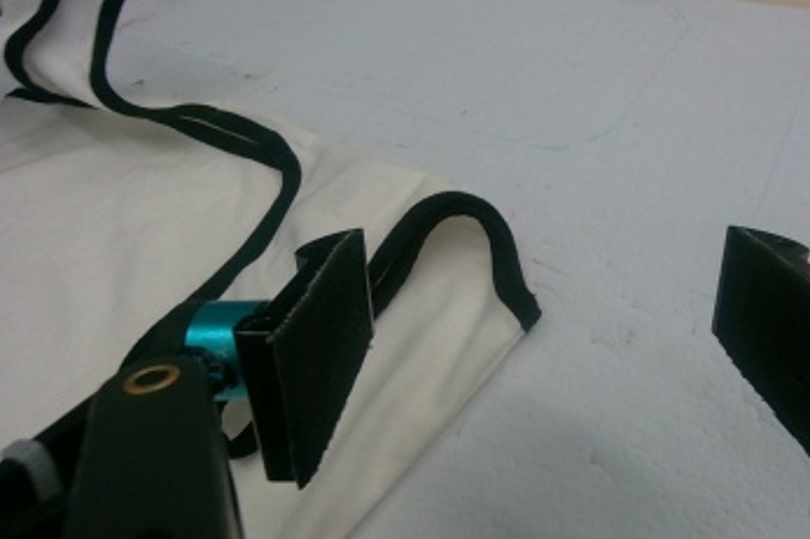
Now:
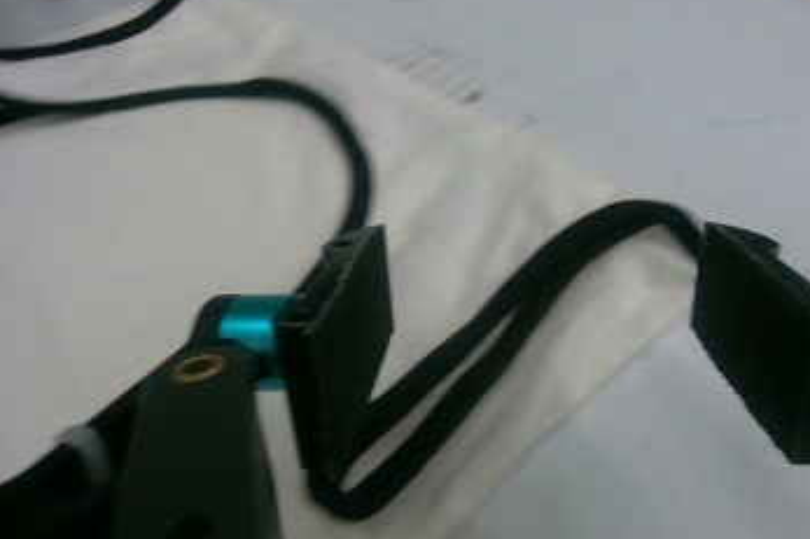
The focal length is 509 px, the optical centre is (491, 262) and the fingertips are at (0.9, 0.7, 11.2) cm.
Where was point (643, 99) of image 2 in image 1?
[481, 136]
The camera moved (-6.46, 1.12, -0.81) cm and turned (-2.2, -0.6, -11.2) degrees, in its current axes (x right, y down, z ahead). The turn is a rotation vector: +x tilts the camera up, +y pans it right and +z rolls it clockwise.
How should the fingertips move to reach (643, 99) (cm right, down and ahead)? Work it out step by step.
In image 1: (481, 136)
Lens distortion: small
Corrected for the turn = (481, 136) rotated by (2.2, 0.6, 11.2) degrees = (513, 116)
Disparity in x = 513 − 643 = -130 px
Pixels from centre = 513 − 491 = 22 px
Depth = (focal length × move right − pixels from centre × move ahead) / disparity = (509 × (-6.46) − 22 × (-0.81)) / (-130) = (-3288.14 − (-17.82)) / (-130) = -3270.32 / (-130) = 25.2 cm
Right of the camera = (x − centre x) × depth / focal length = (643 − 491) × 25.2 / 509 = 7.5 cm
Down from the camera = (y − centre y) × depth / focal length = (99 − 262) × 25.2 / 509 = -8.1 cm
Offset = (right, down, depth) − fingertips = (7.5, -8.1, 25.2) − (0.9, 0.7, 11.2) = (6.6, -8.8, 14.0) cm
If I closed now, would that point be between the fingertips? no
